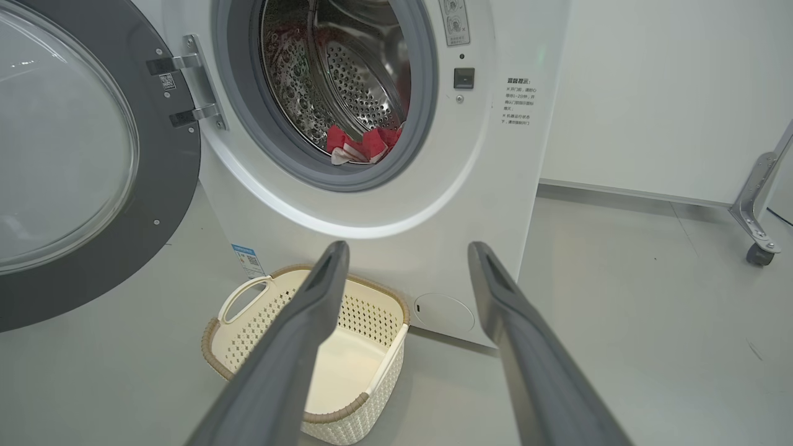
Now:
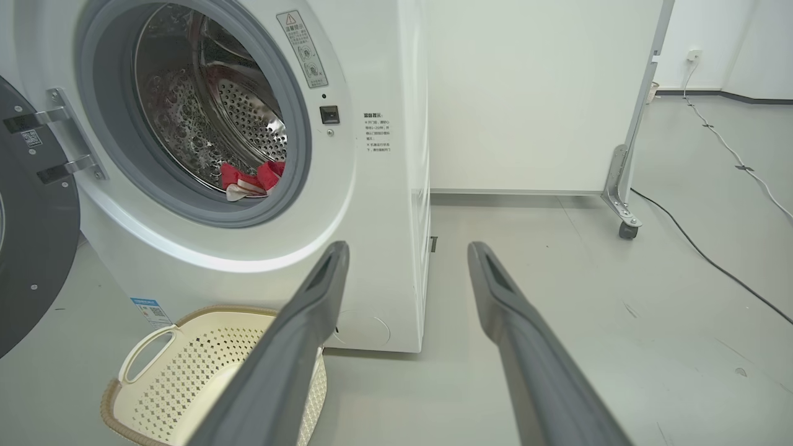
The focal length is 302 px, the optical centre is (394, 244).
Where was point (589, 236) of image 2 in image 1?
[708, 254]
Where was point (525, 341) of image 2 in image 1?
on the gripper
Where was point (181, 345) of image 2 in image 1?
[273, 296]
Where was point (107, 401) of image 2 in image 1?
[207, 337]
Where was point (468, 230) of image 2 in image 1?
[560, 226]
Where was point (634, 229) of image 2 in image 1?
[769, 255]
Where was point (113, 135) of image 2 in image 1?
[239, 86]
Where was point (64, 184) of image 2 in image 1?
[191, 130]
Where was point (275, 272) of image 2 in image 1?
[369, 241]
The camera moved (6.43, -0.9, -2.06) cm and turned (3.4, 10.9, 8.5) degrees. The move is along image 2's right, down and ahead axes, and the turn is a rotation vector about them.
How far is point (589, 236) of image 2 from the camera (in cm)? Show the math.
Same point in image 1: (708, 254)
Lens distortion: too large to triangulate
Estimated depth ≈ 88.3 cm
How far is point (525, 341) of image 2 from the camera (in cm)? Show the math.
Same point in image 1: it moves with the camera, so can't triangulate
Estimated depth ≈ 7.5 cm
